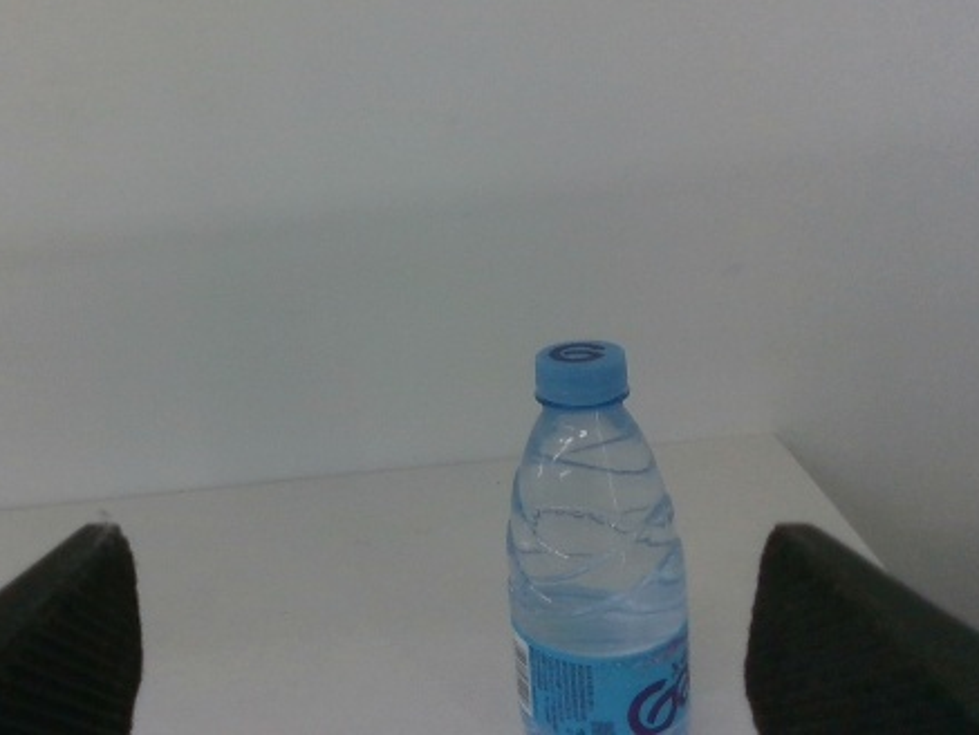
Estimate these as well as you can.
The Euclidean distance from the gripper fingertips to the bottle seen at 594,543 is 0.25 m.
